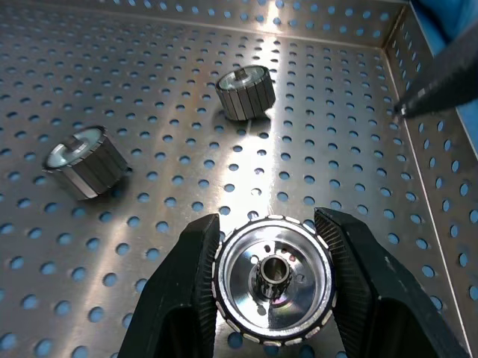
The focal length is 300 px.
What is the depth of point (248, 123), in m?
0.222
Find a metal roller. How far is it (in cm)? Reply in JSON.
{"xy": [244, 89], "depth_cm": 20.2}
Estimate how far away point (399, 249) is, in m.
0.169
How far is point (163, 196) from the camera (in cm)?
17.8
